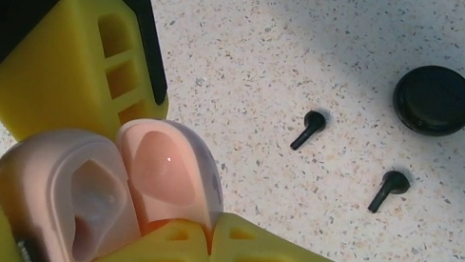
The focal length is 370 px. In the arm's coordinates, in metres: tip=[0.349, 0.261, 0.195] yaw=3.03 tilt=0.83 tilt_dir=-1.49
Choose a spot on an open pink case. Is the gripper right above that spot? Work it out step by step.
Open pink case: pixel (80, 198)
Going straight down, the gripper lands at: (263, 234)
Gap right in the image ≈ -0.024 m
Gap up in the image ≈ 0.008 m
Image right, in the arm's axes = (cos(yaw), sin(yaw)) = (cos(3.03), sin(3.03)) = (-0.994, 0.111)
Image up, in the arm's axes = (-sin(yaw), cos(yaw)) = (-0.111, -0.994)
Move = gap right · image right + gap up · image up = -0.024 · (-0.994, 0.111) + 0.008 · (-0.111, -0.994) = (0.023, -0.011) m
Target = tip + move = (0.349, 0.261) + (0.023, -0.011) = (0.372, 0.250) m
Length of the move = √(0.023² + (-0.011)²) = 0.025 m
Lined up (within 0.02 m)? 0.025 ≥ 0.02, so no
